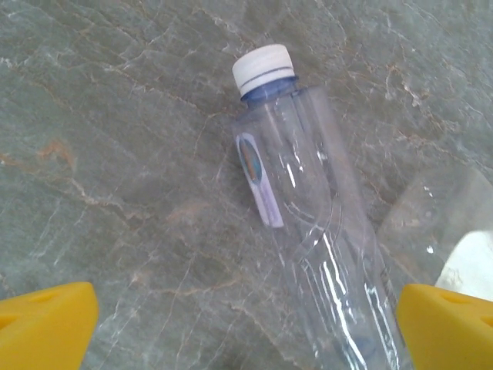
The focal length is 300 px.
Query: Look at the blue-capped bottle located at (293, 156). Is the white label located at (466, 274) closer to the camera than that, or farther?
Result: Farther.
Query: What depth direction, closer to the camera or farther from it, takes the white ribbed cap located at (266, 65) to the white label located at (466, 274)?
Result: Farther.
Query: Is the blue-capped bottle located at (293, 156) to the left or right of the white label located at (466, 274) in the image?
Result: Left.
Query: The white ribbed cap located at (266, 65) is the destination. Which way should the white label located at (466, 274) be pushed: left or right?
Result: Left.
Query: Which way in the image, up or down, should the robot move the white label located at (466, 274) to put it at the white ribbed cap located at (266, 65)?
Result: Up.
